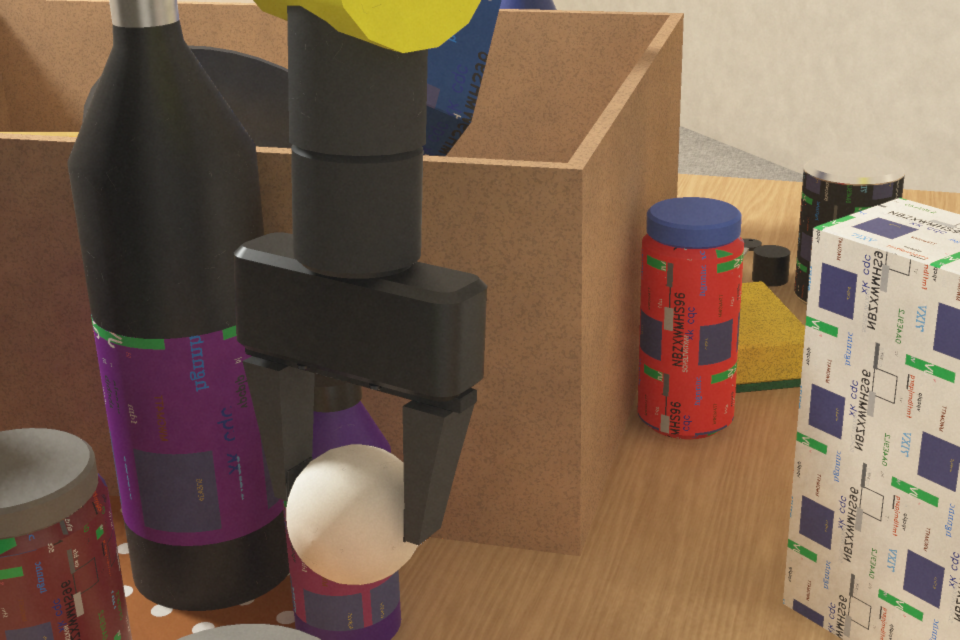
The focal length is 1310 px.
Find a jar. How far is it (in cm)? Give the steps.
Location: (690, 316)
Edges: (687, 438), (694, 197)
Apparent span = sqrt((694 - 687)**2 + (438 - 197)**2) = 241 px
Physical span ~ 15.1 cm
Distance from the camera = focal length * physical span / apparent span = 1310 * 15.1 / 241 = 82.1 cm
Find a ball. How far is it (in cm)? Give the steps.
Location: (350, 515)
Edges: (336, 448), (361, 584)
Apparent span = sqrt((361 - 336)**2 + (584 - 448)**2) = 138 px
Physical span ~ 5.5 cm
Distance from the camera = focal length * physical span / apparent span = 1310 * 5.5 / 138 = 52.2 cm
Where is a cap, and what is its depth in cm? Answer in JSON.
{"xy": [771, 265], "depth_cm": 105.2}
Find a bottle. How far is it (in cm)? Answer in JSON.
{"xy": [175, 316], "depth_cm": 61.1}
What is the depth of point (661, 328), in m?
0.803
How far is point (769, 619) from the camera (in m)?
0.659
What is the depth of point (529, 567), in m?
0.707
